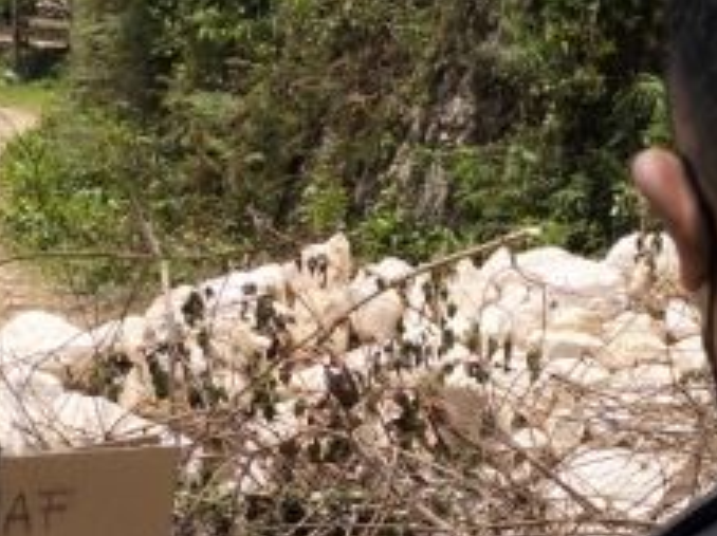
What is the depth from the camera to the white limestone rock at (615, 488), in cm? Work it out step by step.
Opposite edges: (557, 469), (668, 493)
Physical size across the line of sight ≈ 18.9 cm
Size in the image = √((668 - 557)² + (493 - 469)²) = 114 px
Focal length ≈ 1920 px
Distance from the camera = focal length · physical size / size in the image = 1920 · 18.9 / 114 = 318.3 cm
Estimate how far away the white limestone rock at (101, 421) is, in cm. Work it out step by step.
Opposite edges: (37, 445), (176, 439)
Physical size across the line of sight ≈ 25.7 cm
Size in the image = √((176 - 37)² + (445 - 439)²) = 139 px
Distance from the camera = focal length · physical size / size in the image = 1920 · 25.7 / 139 = 355.0 cm
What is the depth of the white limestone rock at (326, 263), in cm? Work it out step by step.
Opposite edges: (290, 267), (354, 267)
Physical size across the line of sight ≈ 15.8 cm
Size in the image = 354 - 290 = 64 px
Distance from the camera = focal length · physical size / size in the image = 1920 · 15.8 / 64 = 474.0 cm
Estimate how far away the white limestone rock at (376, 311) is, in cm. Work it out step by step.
Opposite edges: (348, 314), (404, 313)
Physical size across the line of sight ≈ 12.6 cm
Size in the image = √((404 - 348)² + (314 - 313)²) = 56 px
Distance from the camera = focal length · physical size / size in the image = 1920 · 12.6 / 56 = 432.0 cm
